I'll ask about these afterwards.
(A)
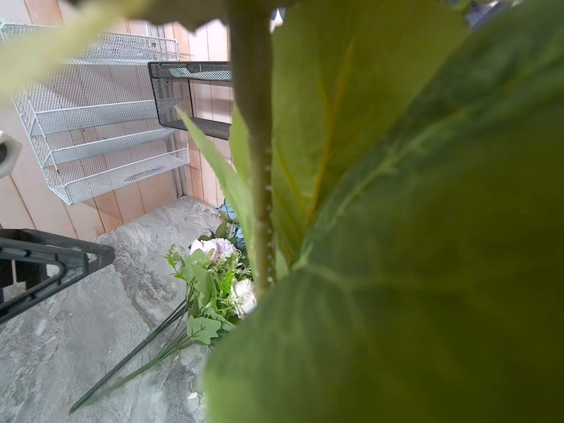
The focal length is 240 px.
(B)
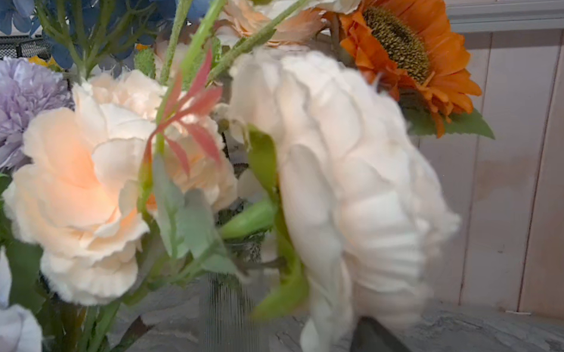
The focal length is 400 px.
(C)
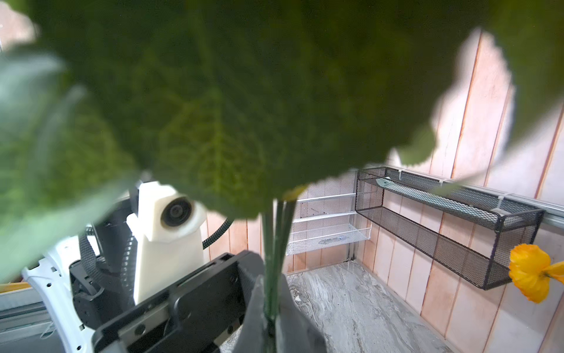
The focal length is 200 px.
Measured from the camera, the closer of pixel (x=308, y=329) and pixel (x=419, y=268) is pixel (x=308, y=329).
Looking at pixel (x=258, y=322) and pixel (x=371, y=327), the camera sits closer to pixel (x=258, y=322).
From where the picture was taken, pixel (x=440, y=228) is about fifty-four centimetres away.
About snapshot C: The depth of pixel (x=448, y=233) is fifty-two centimetres.
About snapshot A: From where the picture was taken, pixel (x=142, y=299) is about forty-four centimetres away.
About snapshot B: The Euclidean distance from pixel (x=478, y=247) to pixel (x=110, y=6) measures sixty-two centimetres.
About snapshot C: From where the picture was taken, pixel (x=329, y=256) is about eighty-five centimetres away.
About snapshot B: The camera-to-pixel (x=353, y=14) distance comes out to twenty-three centimetres.
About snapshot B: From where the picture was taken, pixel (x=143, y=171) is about ten centimetres away.
